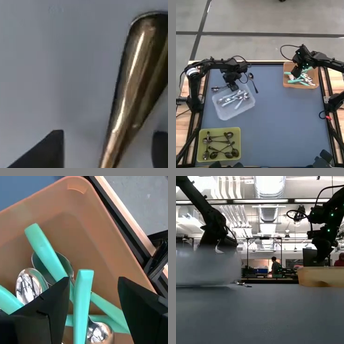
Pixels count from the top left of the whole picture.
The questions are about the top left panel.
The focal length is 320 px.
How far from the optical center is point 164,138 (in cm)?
9.7

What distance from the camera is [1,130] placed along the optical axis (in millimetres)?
121

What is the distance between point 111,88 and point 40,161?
3.4 centimetres

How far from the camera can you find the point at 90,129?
112 mm

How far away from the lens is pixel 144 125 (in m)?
0.105

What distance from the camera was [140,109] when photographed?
99mm

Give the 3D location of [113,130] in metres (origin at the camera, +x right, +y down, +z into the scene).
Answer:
(0.010, 0.016, 0.106)

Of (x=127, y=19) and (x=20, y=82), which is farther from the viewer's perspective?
(x=20, y=82)

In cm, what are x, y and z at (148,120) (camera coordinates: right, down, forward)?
(2.1, 1.2, 10.4)

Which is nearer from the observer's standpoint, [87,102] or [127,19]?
[127,19]

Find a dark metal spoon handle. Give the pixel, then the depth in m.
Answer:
(138, 96), 0.095 m

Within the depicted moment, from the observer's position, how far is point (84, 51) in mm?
93

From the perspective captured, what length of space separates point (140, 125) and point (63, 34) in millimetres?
39

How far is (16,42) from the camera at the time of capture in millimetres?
95

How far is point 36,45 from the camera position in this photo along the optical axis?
3.71 inches

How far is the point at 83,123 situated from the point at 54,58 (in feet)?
0.091
